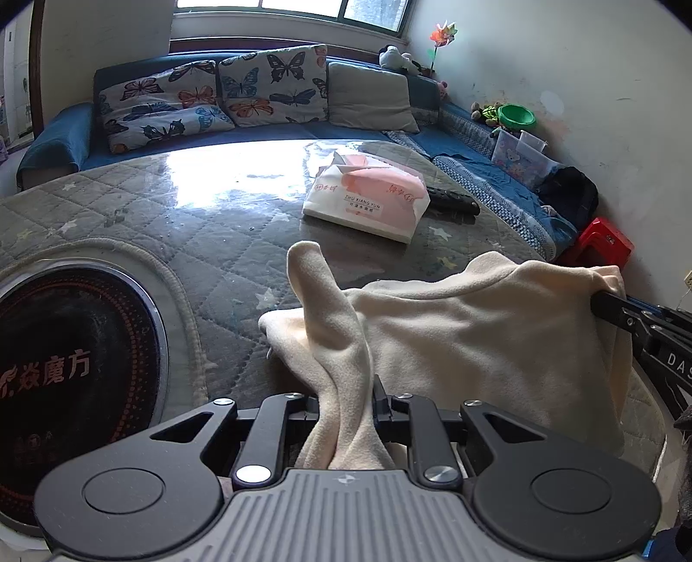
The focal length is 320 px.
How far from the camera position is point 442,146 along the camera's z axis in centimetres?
172.5

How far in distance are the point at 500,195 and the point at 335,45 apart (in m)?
1.739

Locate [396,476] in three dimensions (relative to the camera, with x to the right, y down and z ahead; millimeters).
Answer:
(10, 36, 60)

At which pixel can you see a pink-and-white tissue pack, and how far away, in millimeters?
(368, 199), 312 millimeters

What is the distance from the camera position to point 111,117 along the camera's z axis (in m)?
0.964

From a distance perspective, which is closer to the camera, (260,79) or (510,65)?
(260,79)

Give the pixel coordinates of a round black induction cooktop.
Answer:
[74, 376]

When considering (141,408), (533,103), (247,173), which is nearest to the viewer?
(141,408)

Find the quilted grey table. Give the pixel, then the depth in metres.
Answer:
(208, 225), 0.292 metres

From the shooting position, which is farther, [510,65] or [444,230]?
[510,65]

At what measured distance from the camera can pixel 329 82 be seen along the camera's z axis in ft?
5.098

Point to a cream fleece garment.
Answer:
(467, 329)

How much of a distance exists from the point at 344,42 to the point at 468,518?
2.935 m

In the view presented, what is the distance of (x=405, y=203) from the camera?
0.310 m

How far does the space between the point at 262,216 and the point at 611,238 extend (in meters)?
1.722

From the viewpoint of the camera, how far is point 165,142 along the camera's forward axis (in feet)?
3.537

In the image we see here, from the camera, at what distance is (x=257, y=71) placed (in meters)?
1.289

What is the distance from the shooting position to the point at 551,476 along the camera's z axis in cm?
5.2

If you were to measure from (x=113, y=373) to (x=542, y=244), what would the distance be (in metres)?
1.519

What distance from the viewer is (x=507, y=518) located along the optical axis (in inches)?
1.71

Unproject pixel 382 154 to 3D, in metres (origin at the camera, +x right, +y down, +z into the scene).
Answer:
(0.060, -0.263, 0.518)
